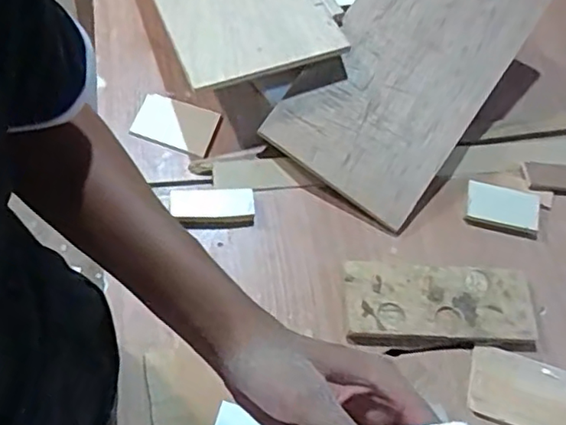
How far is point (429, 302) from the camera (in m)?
0.754
